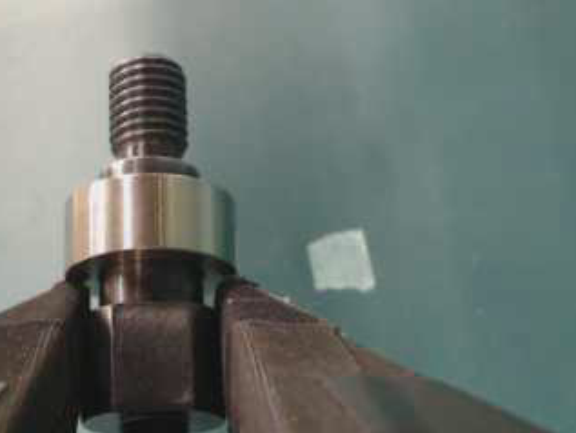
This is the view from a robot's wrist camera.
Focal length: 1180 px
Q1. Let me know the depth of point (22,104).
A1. 25.8 cm

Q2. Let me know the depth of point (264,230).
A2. 24.2 cm

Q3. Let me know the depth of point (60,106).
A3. 25.7 cm

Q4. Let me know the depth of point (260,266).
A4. 23.8 cm

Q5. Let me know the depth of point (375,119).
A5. 24.9 cm

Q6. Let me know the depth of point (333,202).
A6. 24.3 cm

